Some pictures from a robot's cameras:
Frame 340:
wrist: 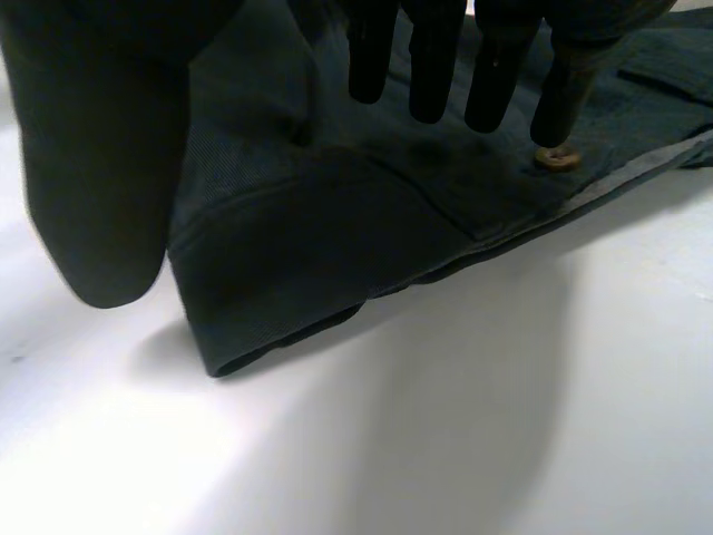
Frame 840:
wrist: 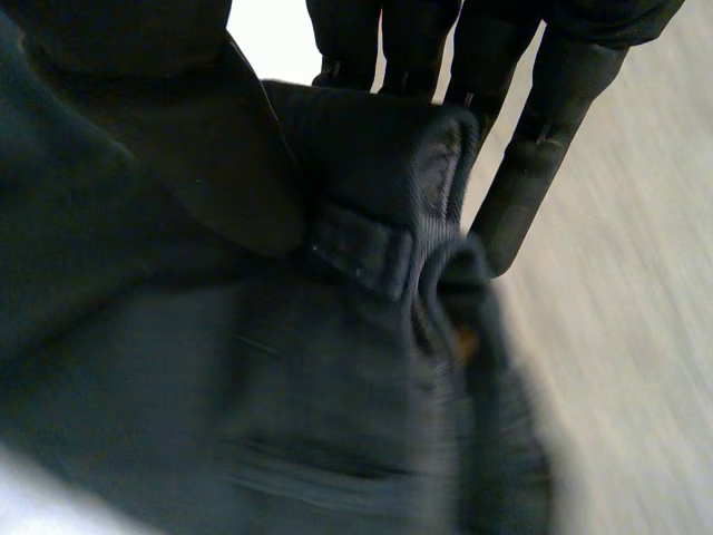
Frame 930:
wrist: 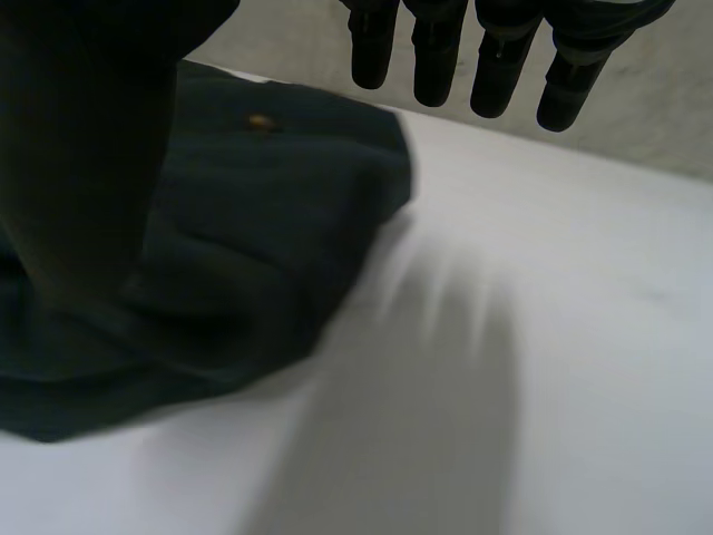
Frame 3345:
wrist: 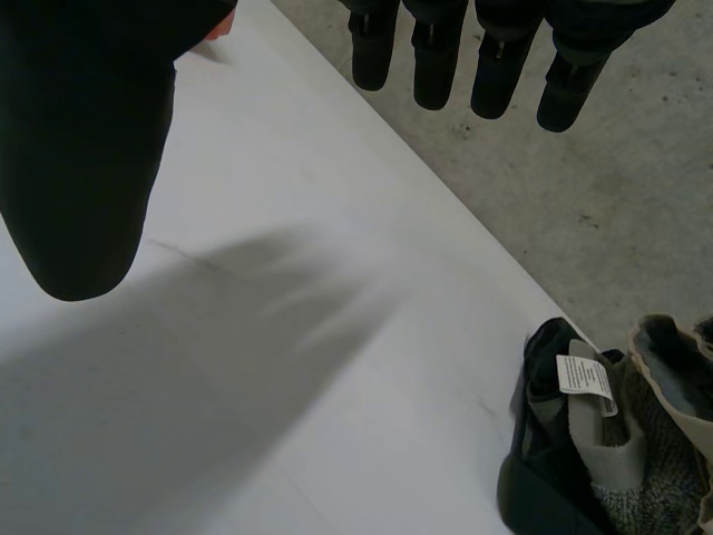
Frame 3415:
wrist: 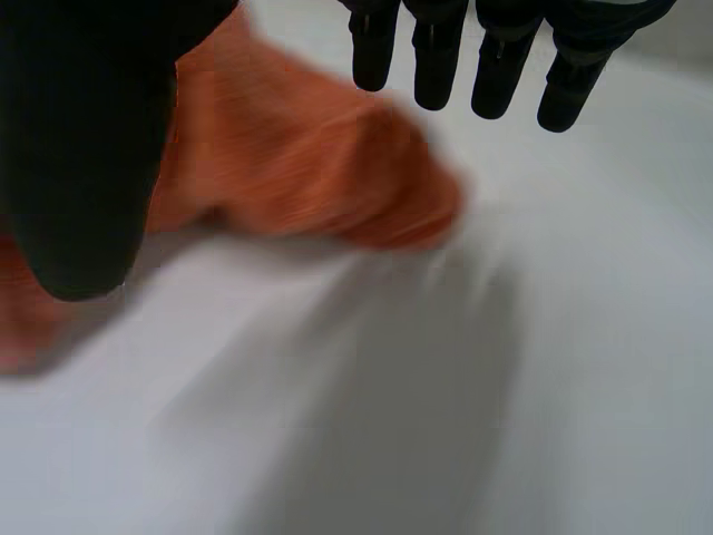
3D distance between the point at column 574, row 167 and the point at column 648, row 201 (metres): 0.055
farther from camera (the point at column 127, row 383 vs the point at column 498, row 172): point at column 498, row 172
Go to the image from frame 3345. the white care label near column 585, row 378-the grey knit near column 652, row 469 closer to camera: grey knit
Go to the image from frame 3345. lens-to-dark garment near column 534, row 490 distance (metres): 0.234
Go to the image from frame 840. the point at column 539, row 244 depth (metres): 0.563
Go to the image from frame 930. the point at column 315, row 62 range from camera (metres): 0.673
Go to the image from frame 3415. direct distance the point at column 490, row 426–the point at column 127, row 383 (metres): 0.142
